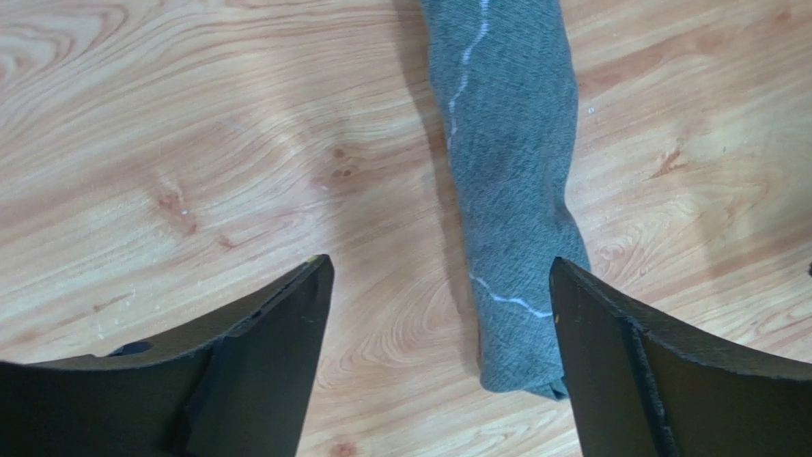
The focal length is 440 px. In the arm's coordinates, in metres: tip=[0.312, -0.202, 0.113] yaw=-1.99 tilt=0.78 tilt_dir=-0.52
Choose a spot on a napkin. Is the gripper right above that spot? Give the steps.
Napkin: at (507, 149)
Going straight down, the gripper lands at: (422, 229)
Offset right in the image: about 0.038 m
Offset up in the image: about 0.045 m
Image right, in the arm's axes = (cos(yaw), sin(yaw)) = (cos(-1.99), sin(-1.99)) = (-0.407, -0.913)
Image up, in the arm's axes = (-sin(yaw), cos(yaw)) = (0.913, -0.407)
Move = offset right * image right + offset up * image up = 0.038 * (-0.407, -0.913) + 0.045 * (0.913, -0.407) = (0.026, -0.053) m
Target = tip + move = (0.312, -0.202) + (0.026, -0.053) = (0.338, -0.255) m
Distance to move = sqrt(0.026^2 + (-0.053)^2) = 0.059 m
Lined up (within 0.02 m)? 0.059 >= 0.02, so no
